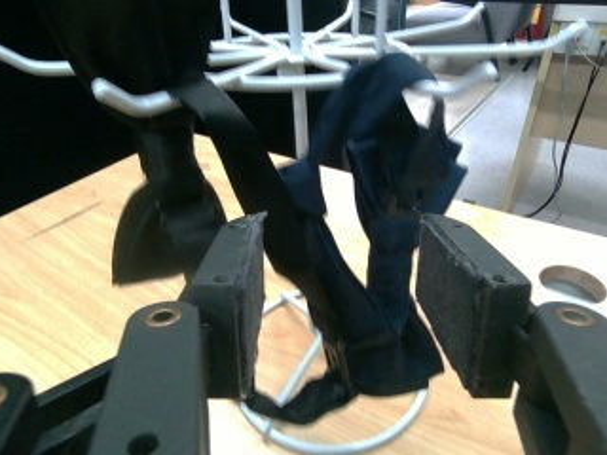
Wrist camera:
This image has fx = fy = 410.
dist the spot at [507, 311] to the dark blue strap seen at [384, 190] (cm)? No need to be exact.
The straight-line distance between the spot at [507, 311] and the dark blue strap seen at [384, 190] is 8 cm.
Give me the depth of the spot at [585, 222]. Answer in cm. No need to be exact.
The camera's distance to the spot at [585, 222] comes out to 148 cm.
Tell me the distance from the viewpoint to the dark blue strap seen at [384, 190]. Answer in cm. No need to be exact.
The camera is separated from the dark blue strap seen at [384, 190] by 15 cm.
Which is nearer to us in this shot, the spot at [507, 311] or the spot at [319, 209]?
Comparing the spot at [507, 311] and the spot at [319, 209], the smaller distance from the camera belongs to the spot at [507, 311].
Where along the depth axis is the spot at [63, 370], counting from the camera (cm)? No need to be exact.
The spot at [63, 370] lies at roughly 29 cm from the camera.
Let me know the depth of the spot at [401, 385]. Answer in cm. No need to be exact.
The spot at [401, 385] is at a depth of 17 cm.
Not the pixel distance, the real one: how far is the spot at [401, 385] from the spot at [585, 222] (cm)? No need to be exact.
Going straight from the spot at [401, 385] to the spot at [585, 222] covers 164 cm.
Tell me the distance from the viewpoint to the spot at [492, 281]. Answer in cm. No need to be exact.
In this image, the depth of the spot at [492, 281] is roughly 7 cm.
